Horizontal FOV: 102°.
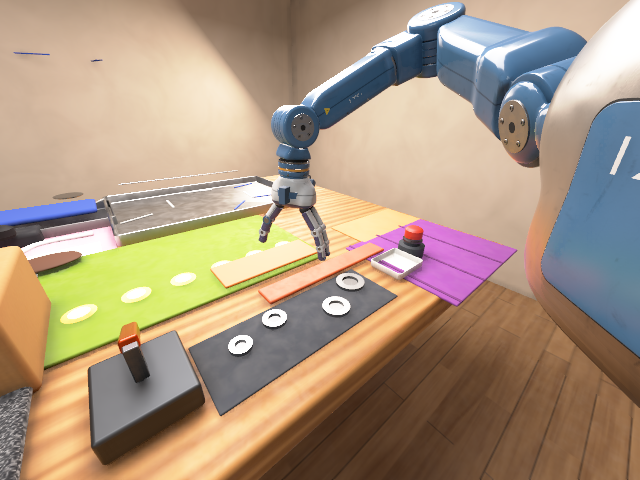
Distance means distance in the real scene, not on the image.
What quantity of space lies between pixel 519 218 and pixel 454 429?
4.972 ft

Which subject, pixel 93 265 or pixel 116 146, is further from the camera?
pixel 116 146

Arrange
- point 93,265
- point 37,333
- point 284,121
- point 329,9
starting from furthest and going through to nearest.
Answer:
point 329,9, point 93,265, point 37,333, point 284,121

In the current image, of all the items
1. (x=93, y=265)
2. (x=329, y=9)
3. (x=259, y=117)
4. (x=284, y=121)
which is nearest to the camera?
(x=284, y=121)

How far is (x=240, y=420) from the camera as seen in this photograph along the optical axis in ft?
1.556

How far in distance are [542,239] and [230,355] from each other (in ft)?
1.992

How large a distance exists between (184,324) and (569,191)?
0.779 meters

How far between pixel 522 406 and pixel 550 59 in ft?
5.040

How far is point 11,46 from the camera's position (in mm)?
1895

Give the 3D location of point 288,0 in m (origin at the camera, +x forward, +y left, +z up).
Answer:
(3.004, 0.366, 2.784)

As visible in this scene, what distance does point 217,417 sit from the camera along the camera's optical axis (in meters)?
0.478

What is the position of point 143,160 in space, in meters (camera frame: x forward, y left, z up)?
(2.638, 1.802, 0.812)

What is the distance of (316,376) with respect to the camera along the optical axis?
1.827 feet

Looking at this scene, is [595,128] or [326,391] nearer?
[595,128]

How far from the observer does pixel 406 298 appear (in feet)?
2.628

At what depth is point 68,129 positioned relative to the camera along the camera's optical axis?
2.224 m

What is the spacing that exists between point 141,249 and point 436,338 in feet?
5.370

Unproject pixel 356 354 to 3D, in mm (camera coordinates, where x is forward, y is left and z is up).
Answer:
(610, -86, -270)

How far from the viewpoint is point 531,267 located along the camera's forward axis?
8.53 inches

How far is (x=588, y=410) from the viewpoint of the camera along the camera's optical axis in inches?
47.81

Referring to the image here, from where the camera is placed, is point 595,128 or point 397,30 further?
point 397,30

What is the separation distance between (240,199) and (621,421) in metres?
2.224

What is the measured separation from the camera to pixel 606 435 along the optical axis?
3.672 feet
